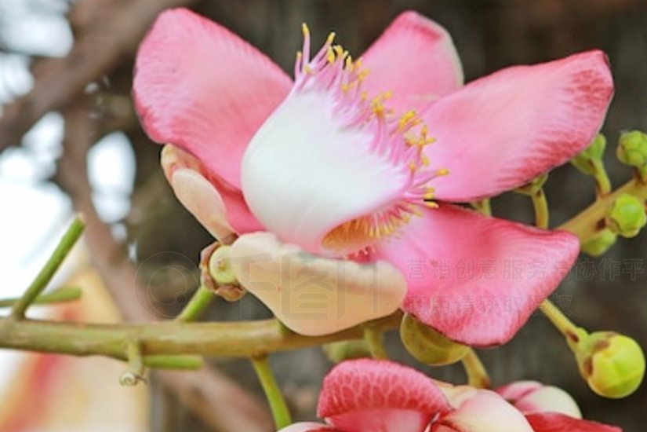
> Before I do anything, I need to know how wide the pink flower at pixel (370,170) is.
0.087 m
